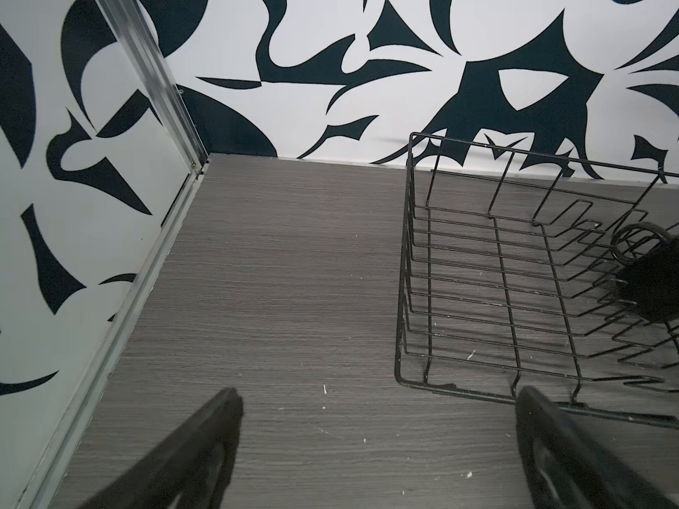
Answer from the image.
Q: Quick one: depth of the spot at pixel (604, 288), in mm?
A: 394 millimetres
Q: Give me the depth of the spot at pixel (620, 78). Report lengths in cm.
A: 40.3 centimetres
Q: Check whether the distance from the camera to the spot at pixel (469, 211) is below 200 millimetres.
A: No
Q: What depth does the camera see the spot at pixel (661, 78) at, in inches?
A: 15.6 inches
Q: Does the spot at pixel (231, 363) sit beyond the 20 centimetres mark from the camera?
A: Yes
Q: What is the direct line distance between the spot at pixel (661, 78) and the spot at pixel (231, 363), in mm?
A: 764 millimetres
